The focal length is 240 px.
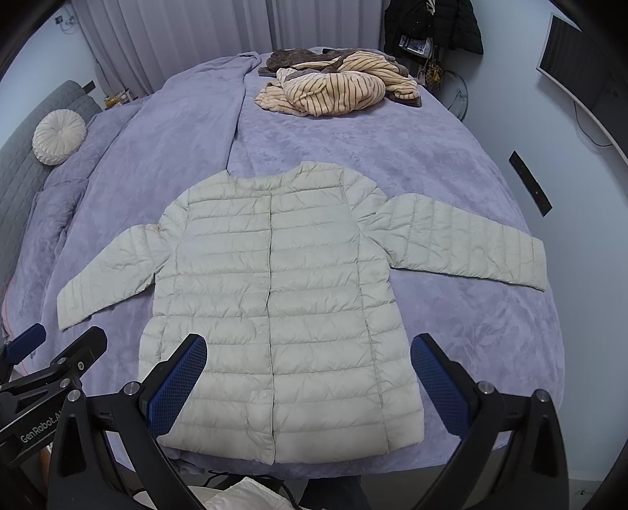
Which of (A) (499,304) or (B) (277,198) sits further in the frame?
(B) (277,198)

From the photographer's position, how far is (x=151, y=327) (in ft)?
1.046

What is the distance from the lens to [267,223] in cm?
43.9

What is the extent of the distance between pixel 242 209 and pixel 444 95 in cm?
194.6

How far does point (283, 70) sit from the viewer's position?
2.359 feet

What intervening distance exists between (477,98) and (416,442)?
1.887 m

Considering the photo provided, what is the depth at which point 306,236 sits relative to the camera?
42.0 centimetres

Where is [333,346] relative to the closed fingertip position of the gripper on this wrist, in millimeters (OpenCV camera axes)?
(33, 73, 191)

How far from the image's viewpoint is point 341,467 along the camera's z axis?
0.263 m

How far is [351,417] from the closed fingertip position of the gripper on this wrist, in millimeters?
222

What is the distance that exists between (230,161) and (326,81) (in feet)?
1.169

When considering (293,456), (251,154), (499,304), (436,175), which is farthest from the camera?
(251,154)

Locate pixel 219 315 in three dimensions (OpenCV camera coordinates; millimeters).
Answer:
(-134, 72, 341)

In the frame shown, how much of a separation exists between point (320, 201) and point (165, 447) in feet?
1.746

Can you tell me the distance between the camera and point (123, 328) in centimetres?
36.1

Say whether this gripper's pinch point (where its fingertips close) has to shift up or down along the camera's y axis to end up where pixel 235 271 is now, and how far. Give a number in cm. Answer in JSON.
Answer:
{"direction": "up", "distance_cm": 2.9}

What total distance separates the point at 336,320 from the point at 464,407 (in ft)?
0.940

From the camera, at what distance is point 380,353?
312 millimetres

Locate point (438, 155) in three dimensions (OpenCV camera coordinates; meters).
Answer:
(0.324, -0.279, 0.491)

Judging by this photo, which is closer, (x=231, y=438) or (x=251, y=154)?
(x=231, y=438)

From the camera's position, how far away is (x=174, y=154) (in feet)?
1.828

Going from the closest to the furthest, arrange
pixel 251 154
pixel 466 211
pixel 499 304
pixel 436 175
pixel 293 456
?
pixel 293 456 → pixel 499 304 → pixel 466 211 → pixel 436 175 → pixel 251 154

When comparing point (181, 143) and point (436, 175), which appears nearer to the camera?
point (436, 175)

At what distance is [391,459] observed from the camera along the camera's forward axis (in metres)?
0.259

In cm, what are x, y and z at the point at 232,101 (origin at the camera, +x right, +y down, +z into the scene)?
(-26.4, -57.4, 65.8)

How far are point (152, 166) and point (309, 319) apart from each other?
0.617 metres

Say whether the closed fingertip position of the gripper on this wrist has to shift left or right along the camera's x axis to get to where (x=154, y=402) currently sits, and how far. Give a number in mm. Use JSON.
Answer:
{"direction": "left", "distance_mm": 52}
